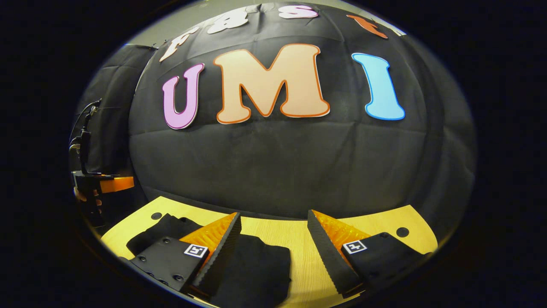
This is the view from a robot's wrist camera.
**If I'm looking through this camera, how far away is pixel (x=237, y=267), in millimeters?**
213 mm from the camera.

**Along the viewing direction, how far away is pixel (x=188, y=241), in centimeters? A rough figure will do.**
About 8 cm from the camera.

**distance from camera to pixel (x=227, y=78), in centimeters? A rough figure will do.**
36 cm.

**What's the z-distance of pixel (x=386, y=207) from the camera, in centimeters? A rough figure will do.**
It's about 38 cm away.

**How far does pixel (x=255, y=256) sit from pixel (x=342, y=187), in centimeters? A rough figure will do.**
Around 34 cm.

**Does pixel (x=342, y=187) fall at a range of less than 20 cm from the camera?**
no

